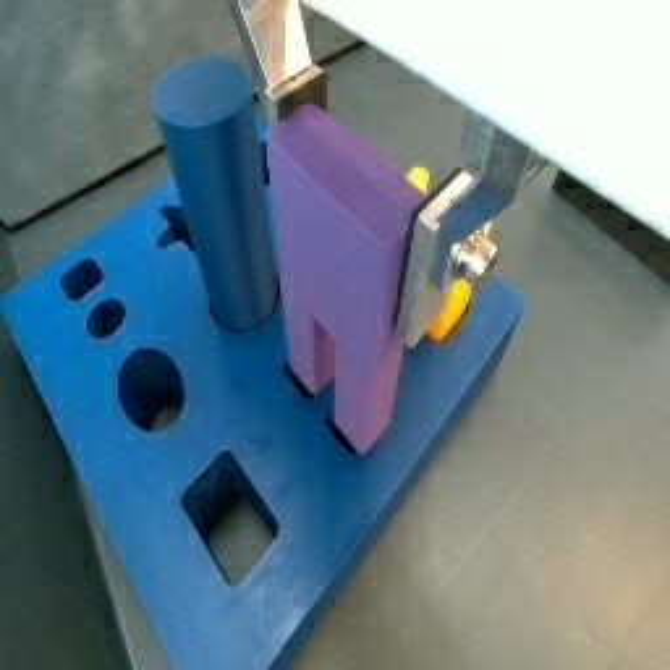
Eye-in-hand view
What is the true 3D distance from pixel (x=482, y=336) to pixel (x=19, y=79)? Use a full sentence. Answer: Going straight from pixel (x=482, y=336) to pixel (x=19, y=79) covers 39.4 cm.
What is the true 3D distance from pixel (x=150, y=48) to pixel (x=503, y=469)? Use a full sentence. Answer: Going straight from pixel (x=150, y=48) to pixel (x=503, y=469) covers 39.9 cm.
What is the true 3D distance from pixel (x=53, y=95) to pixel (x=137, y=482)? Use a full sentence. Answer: Going straight from pixel (x=53, y=95) to pixel (x=137, y=482) covers 29.4 cm.
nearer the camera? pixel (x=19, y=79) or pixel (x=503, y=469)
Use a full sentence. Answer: Pixel (x=19, y=79) and pixel (x=503, y=469) differ in depth, and the closer of them is pixel (x=503, y=469).
